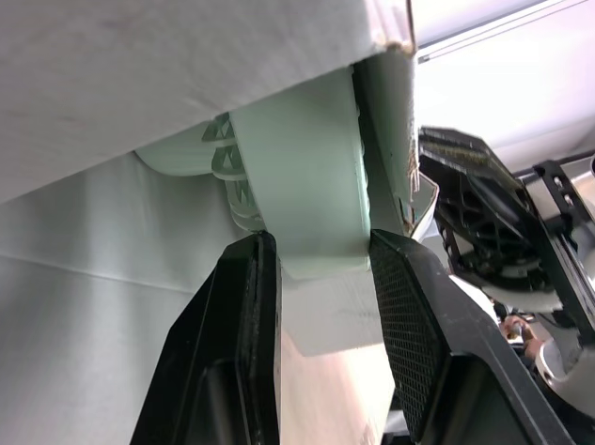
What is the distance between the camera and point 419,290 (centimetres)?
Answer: ~6.5 cm
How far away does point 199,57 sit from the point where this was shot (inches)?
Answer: ~2.1 in
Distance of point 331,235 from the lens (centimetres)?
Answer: ~9.0 cm
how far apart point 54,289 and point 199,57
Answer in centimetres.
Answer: ~7.2 cm
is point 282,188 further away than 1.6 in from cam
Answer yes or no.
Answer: yes
